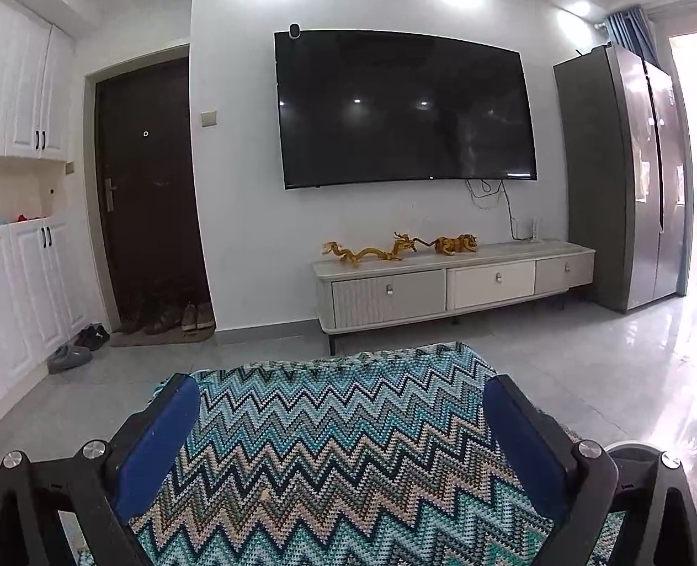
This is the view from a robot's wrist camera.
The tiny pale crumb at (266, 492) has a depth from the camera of 316 mm.
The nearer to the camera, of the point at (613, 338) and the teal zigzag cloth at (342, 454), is the teal zigzag cloth at (342, 454).
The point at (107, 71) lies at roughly 1625 mm from the camera.
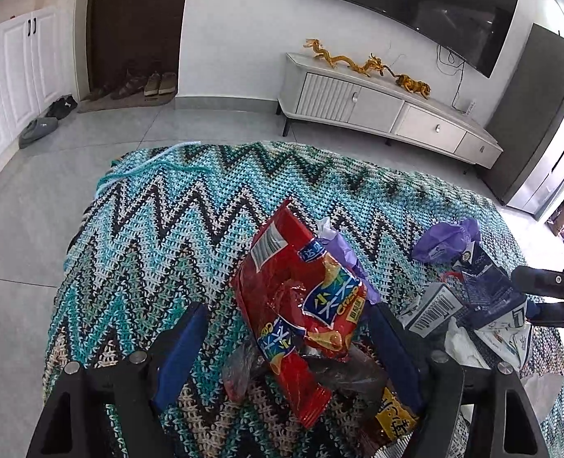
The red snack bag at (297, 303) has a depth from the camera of 103 mm.
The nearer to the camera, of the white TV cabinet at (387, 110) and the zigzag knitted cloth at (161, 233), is the zigzag knitted cloth.
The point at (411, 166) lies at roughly 1367 mm from the camera.
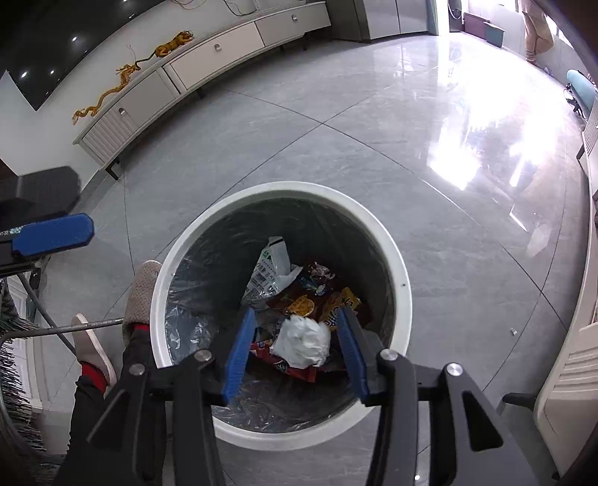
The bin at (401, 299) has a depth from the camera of 142 mm.
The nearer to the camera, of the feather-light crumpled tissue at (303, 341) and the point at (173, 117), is the feather-light crumpled tissue at (303, 341).
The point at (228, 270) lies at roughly 276 mm from the camera.
